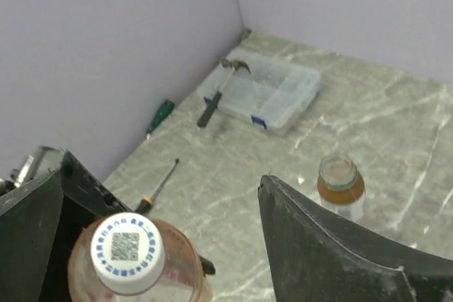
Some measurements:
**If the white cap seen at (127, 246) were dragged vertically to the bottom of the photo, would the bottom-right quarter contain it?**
no

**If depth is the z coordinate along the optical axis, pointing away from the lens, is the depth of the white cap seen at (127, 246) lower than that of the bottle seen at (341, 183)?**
yes

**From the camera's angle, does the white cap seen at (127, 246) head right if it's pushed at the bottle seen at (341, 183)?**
yes

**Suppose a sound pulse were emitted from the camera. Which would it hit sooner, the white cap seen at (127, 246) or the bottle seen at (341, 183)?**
the white cap

